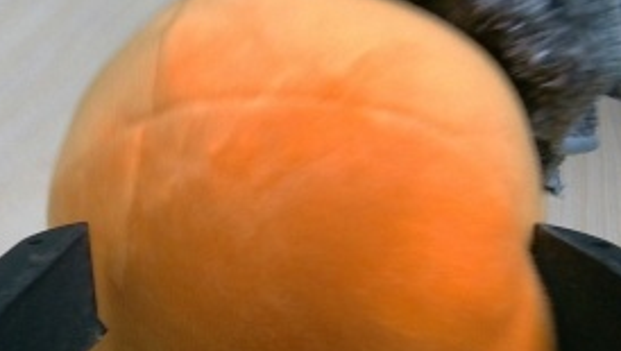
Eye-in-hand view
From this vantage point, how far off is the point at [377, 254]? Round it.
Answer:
3 inches
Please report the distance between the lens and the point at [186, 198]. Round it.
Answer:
3 inches
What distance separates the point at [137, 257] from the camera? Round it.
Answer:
3 inches
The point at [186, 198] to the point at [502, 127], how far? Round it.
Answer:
2 inches
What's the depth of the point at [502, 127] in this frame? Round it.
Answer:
3 inches
